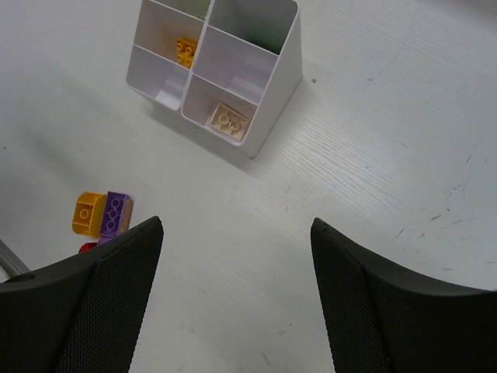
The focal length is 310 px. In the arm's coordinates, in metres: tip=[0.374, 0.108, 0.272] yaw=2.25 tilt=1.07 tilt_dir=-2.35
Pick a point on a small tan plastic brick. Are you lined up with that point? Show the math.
Small tan plastic brick: pixel (230, 122)
Going straight down, the gripper lands at: (286, 237)
Offset right in the picture ≈ -0.070 m
Offset up in the picture ≈ 0.153 m
Picture right, in the arm's axes = (cos(yaw), sin(yaw)) = (cos(2.25), sin(2.25)) = (-0.628, 0.778)
Picture up, in the arm's axes = (-sin(yaw), cos(yaw)) = (-0.778, -0.628)
Move = offset right × picture right + offset up × picture up = -0.070 × (-0.628, 0.778) + 0.153 × (-0.778, -0.628) = (-0.075, -0.151) m
Target = tip + move = (0.374, 0.108) + (-0.075, -0.151) = (0.299, -0.043) m
Distance to move = √((-0.075)² + (-0.151)²) = 0.169 m
Lined up (within 0.02 m)? 0.169 ≥ 0.02, so no
